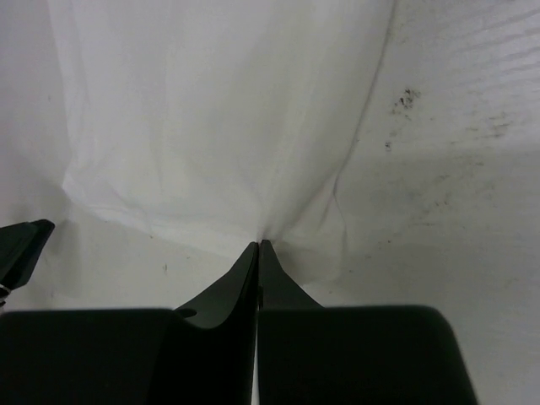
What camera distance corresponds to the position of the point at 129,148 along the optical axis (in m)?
0.246

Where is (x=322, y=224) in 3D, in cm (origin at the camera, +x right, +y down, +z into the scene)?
(2.4, 0.9, 15.8)

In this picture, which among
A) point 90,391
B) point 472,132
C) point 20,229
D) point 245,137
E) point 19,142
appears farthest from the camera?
point 19,142

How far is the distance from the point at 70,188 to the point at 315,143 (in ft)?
0.895

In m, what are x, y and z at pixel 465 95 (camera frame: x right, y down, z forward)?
(0.067, -0.038, 0.114)

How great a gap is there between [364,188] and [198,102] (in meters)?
0.110

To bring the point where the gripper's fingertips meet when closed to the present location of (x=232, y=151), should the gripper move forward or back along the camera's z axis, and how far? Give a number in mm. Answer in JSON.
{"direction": "forward", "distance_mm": 35}

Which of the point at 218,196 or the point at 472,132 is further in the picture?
the point at 218,196

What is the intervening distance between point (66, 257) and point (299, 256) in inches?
12.30

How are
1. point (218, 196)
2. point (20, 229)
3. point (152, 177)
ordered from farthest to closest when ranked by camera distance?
point (20, 229) > point (152, 177) > point (218, 196)

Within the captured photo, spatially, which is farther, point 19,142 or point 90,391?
point 19,142

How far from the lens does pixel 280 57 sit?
0.155 m

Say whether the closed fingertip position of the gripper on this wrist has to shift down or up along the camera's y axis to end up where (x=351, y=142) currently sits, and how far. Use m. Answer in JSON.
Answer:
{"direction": "up", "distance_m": 0.046}

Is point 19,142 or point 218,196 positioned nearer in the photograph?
point 218,196

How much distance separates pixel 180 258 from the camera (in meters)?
0.234

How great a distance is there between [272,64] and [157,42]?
0.093 metres

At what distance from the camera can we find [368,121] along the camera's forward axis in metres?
0.136

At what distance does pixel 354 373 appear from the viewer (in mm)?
30

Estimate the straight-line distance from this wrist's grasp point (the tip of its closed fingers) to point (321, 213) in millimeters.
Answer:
34

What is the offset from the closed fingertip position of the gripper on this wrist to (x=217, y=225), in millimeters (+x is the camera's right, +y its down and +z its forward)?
(-28, -7, 54)

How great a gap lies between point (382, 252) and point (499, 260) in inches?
1.66

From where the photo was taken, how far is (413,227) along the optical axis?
133mm

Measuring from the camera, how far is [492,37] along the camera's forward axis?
10.7 cm

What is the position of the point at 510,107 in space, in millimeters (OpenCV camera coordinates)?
(78, -32, 107)

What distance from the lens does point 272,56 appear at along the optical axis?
15.8 cm

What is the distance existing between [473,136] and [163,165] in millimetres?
181

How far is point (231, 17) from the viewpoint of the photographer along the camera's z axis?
0.550 feet
